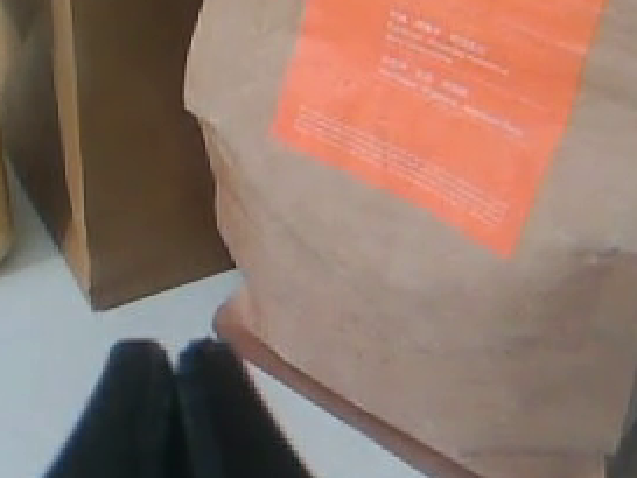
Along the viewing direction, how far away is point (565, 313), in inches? approx. 10.3 in
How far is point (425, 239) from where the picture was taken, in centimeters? approx. 27.2 cm
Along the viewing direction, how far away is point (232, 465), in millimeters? approx. 92 mm
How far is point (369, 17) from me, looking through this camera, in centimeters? approx. 26.1 cm
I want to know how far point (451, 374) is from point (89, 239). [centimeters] approx. 11.8 cm
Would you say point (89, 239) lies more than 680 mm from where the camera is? no
